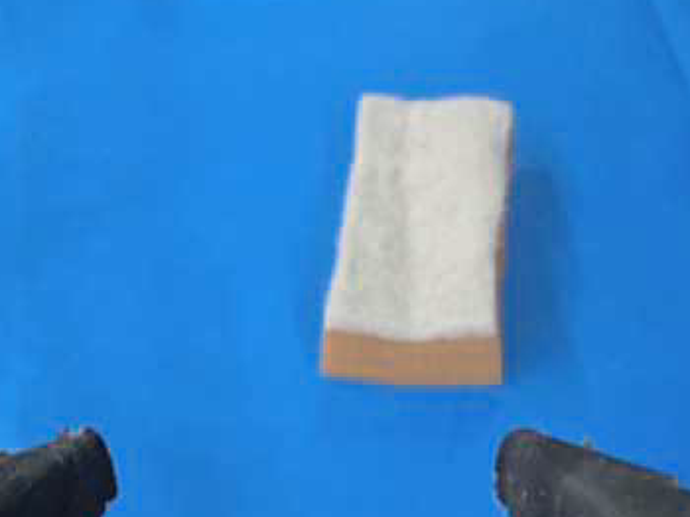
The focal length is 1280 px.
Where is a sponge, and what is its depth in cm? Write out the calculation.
Location: (416, 235)
Edges: (341, 235), (504, 244)
Size in pixels = √((504 - 341)² + (244 - 235)²) = 163 px
Physical size ≈ 5.3 cm
Depth = focal length × physical size / size in pixels = 1280 × 5.3 / 163 = 41.6 cm
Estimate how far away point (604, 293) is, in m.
0.433
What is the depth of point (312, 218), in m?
0.463
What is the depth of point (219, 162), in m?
0.483
